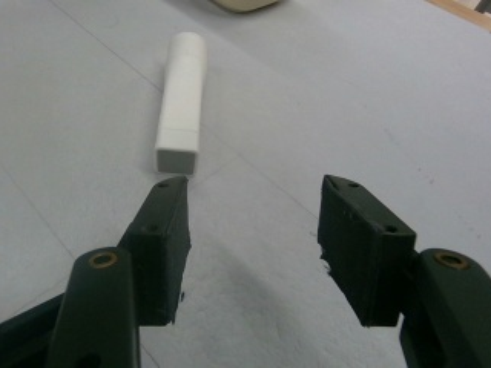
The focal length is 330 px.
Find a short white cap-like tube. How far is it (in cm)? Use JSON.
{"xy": [180, 100], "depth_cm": 16.4}
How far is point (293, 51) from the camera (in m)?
0.242
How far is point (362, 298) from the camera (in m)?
0.075
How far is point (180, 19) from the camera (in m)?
0.247
